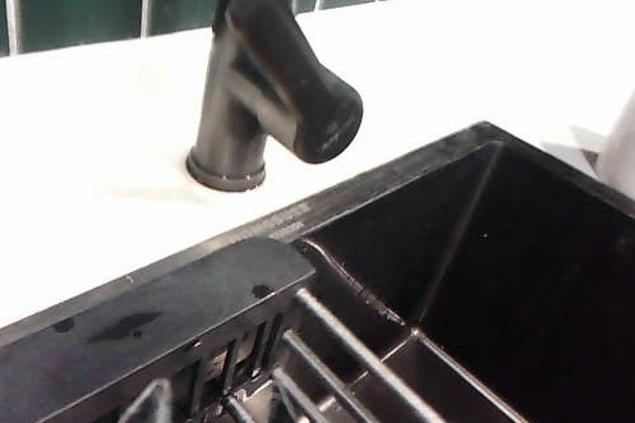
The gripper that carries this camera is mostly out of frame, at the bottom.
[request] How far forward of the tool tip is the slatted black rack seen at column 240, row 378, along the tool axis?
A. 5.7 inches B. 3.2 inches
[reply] A. 5.7 inches
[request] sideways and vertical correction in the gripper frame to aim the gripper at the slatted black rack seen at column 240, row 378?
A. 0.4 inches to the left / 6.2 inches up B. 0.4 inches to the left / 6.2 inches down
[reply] B. 0.4 inches to the left / 6.2 inches down
